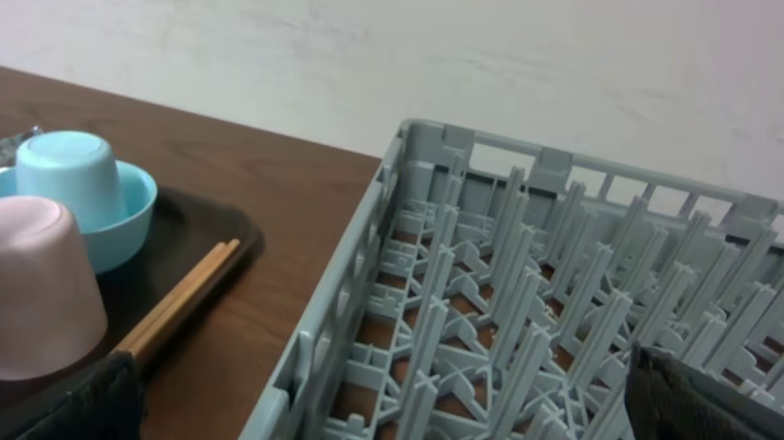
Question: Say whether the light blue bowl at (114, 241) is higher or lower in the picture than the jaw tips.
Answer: higher

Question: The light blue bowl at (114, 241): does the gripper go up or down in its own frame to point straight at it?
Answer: down

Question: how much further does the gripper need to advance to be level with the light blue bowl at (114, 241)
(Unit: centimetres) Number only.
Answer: 22.6

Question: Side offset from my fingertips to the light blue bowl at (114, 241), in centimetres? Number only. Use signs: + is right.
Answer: -18.1

